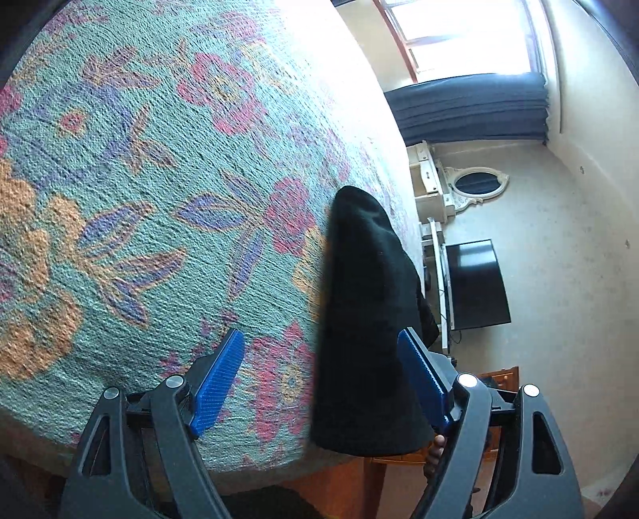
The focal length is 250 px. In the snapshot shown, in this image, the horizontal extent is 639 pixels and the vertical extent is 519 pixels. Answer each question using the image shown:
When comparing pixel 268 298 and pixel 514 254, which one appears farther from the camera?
pixel 514 254

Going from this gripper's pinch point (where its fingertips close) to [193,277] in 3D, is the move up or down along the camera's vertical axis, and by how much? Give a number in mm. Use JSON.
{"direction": "up", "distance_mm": 31}

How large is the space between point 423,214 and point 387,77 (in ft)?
6.38

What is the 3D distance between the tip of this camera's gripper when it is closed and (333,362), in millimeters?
67

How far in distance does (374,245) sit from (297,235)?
69 millimetres

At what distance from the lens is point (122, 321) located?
69 millimetres

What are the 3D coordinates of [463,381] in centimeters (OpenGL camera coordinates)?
(5.0, -4.0, -6.9)

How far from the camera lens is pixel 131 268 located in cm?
7.6

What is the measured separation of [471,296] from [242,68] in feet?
7.10

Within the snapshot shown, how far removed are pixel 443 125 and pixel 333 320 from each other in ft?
12.12

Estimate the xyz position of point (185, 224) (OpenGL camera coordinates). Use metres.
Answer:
(-0.063, 0.021, -0.101)

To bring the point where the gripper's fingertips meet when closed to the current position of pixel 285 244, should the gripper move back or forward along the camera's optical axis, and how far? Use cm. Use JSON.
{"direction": "forward", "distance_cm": 4.5}

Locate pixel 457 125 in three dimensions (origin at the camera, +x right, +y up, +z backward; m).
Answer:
(1.955, 2.040, -2.662)

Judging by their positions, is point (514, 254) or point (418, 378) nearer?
point (418, 378)

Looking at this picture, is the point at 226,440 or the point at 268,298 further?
the point at 268,298

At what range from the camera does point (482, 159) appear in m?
2.81

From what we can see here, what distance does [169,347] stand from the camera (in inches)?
3.41

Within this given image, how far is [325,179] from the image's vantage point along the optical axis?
0.820 ft

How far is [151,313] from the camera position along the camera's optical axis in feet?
0.27

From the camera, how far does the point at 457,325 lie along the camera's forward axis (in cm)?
170.7

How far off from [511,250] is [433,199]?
1.06 metres

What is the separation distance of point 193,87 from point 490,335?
8.112 feet

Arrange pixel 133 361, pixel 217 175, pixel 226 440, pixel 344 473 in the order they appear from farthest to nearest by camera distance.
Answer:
pixel 344 473 > pixel 217 175 > pixel 226 440 > pixel 133 361

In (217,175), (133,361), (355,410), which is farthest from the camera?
(355,410)

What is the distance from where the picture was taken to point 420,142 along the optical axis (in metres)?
3.05

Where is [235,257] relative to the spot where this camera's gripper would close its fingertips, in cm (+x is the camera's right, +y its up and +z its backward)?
(-4.7, 4.1, 0.1)

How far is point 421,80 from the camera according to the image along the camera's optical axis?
2.39m
